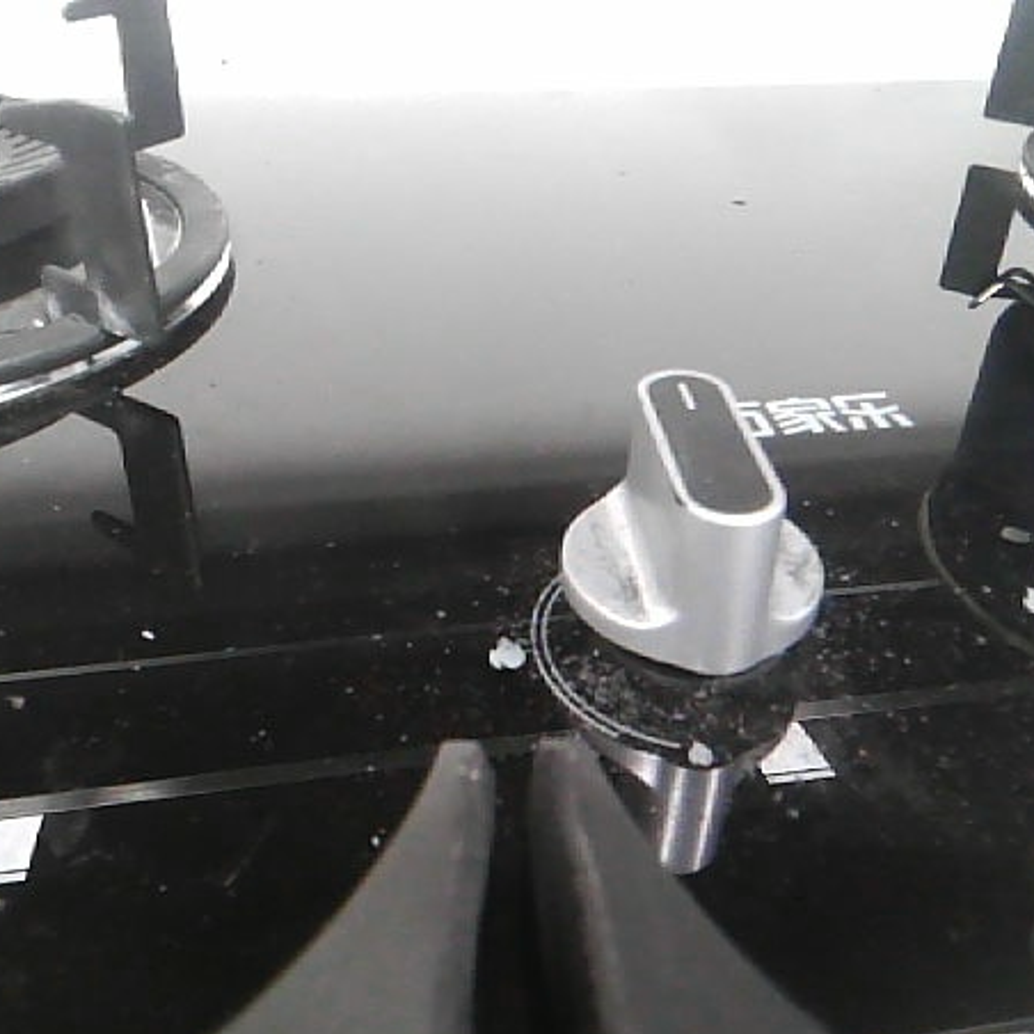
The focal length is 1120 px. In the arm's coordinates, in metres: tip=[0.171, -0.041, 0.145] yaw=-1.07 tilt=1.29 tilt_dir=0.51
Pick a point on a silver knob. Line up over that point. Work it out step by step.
Silver knob: pixel (701, 531)
Going straight down, the gripper lands at: (507, 1019)
Offset right in the picture ≈ 0.027 m
Offset up in the picture ≈ 0.054 m
Picture right, in the arm's axes = (cos(yaw), sin(yaw)) = (cos(-1.07), sin(-1.07)) = (0.480, -0.877)
Picture up, in the arm's axes = (-sin(yaw), cos(yaw)) = (0.877, 0.480)
Move = offset right × picture right + offset up × picture up = 0.027 × (0.480, -0.877) + 0.054 × (0.877, 0.480) = (0.060, 0.002) m
Target = tip + move = (0.171, -0.041) + (0.060, 0.002) = (0.231, -0.039) m
Length of the move = √(0.060² + 0.002²) = 0.060 m
Already lined up (within 0.02 m)? 0.060 ≥ 0.02, so no
